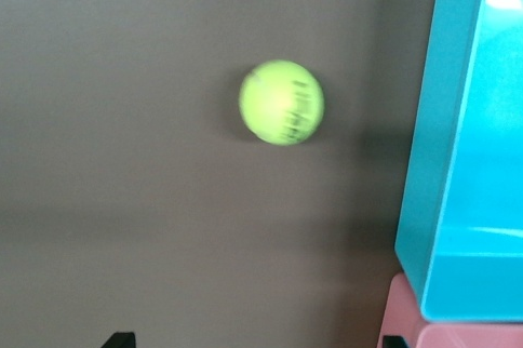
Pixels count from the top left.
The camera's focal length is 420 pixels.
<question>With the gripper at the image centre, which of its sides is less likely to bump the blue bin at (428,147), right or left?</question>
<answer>left</answer>
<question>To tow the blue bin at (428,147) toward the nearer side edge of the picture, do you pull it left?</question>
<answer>no</answer>
